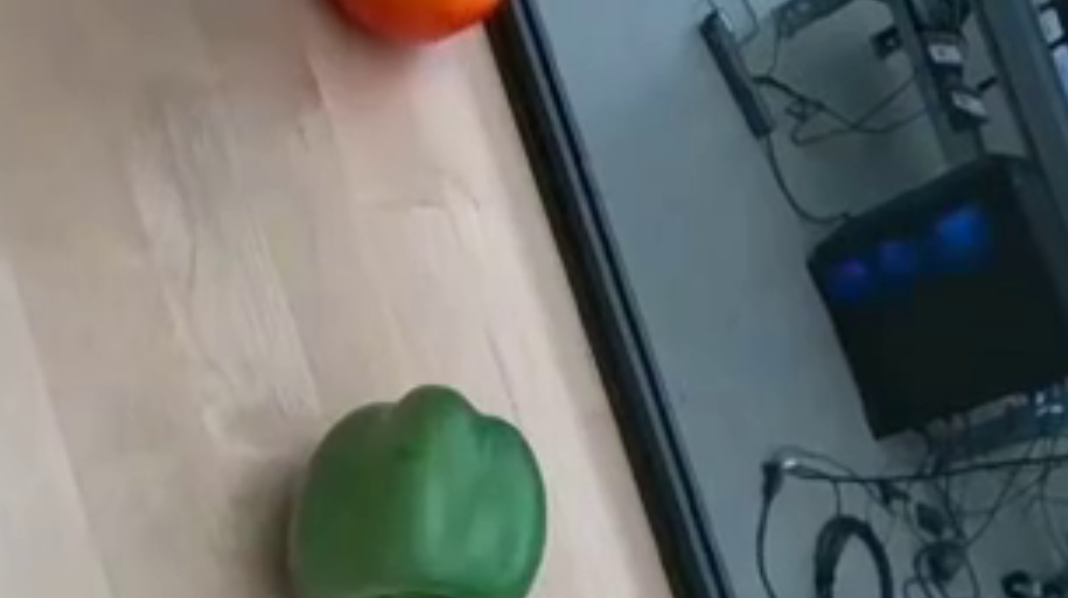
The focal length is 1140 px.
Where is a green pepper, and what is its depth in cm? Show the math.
Pixel: (418, 522)
Endpoints: (303, 487), (541, 558)
Apparent span = √((541 − 303)² + (558 − 487)²) = 248 px
True span ≈ 7.9 cm
Distance from the camera = focal length × true span ÷ apparent span = 1140 × 7.9 ÷ 248 = 36.3 cm
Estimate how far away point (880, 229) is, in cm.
246.6
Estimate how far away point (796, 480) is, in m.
2.25
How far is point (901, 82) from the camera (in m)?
3.02
